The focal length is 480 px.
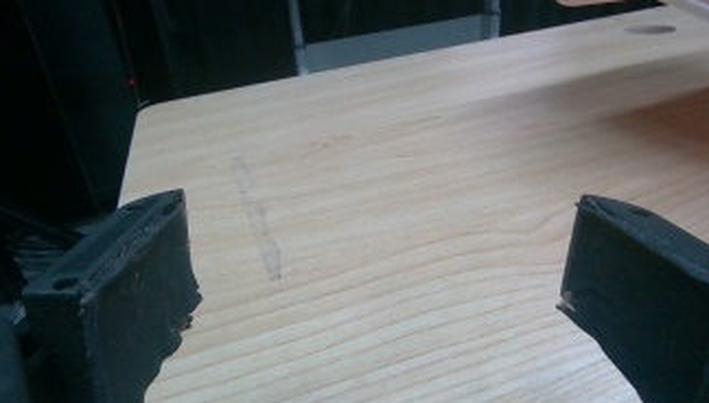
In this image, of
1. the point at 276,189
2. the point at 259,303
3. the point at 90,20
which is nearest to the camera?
the point at 259,303

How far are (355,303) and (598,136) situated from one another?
23.7 centimetres

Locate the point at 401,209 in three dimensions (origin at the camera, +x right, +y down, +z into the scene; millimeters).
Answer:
(28, 5, 288)

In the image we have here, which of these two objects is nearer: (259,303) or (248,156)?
(259,303)

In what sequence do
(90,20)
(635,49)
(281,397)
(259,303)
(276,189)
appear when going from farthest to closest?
(90,20) → (635,49) → (276,189) → (259,303) → (281,397)

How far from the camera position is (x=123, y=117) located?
4.342 feet

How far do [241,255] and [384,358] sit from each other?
0.344 feet

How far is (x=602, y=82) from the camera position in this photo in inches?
17.41

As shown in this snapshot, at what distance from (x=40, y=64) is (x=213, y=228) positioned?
1.184m

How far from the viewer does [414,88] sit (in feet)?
1.532

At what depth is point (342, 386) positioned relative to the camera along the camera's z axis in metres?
0.182

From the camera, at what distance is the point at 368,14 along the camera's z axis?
53.98 inches

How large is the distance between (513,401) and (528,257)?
3.41 inches

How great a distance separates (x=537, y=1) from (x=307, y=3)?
736mm

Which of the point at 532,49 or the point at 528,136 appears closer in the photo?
the point at 528,136

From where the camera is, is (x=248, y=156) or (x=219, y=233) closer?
(x=219, y=233)

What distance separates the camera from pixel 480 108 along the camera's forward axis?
16.17 inches

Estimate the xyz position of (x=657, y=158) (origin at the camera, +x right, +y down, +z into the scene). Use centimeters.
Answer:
(19.8, -2.8, 31.7)

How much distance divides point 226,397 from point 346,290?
0.075m

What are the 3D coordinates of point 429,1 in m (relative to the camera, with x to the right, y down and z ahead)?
(0.221, -0.593, 1.411)

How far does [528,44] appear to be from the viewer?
56.2cm

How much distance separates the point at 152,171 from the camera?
1.147 ft

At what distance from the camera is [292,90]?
488mm
